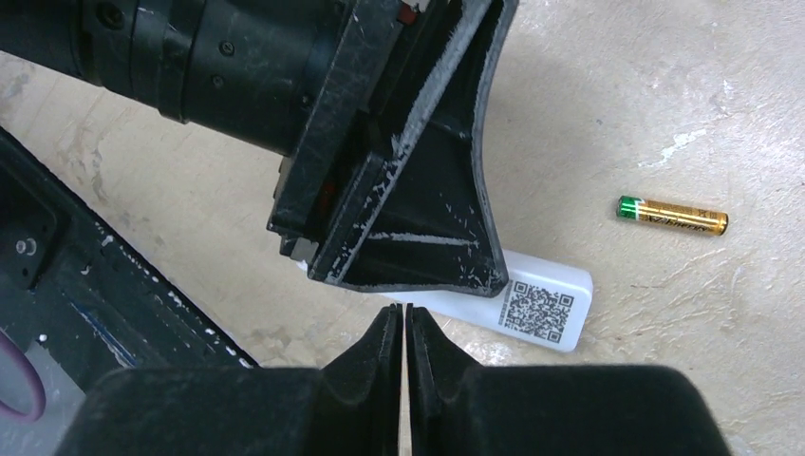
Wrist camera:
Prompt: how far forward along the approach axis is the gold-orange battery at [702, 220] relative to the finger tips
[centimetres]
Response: approximately 4.1 centimetres

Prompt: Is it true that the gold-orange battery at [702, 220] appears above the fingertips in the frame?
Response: yes

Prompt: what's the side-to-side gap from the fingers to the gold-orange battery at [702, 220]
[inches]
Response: 5.0 inches right

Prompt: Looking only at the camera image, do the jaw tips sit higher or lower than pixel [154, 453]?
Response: higher

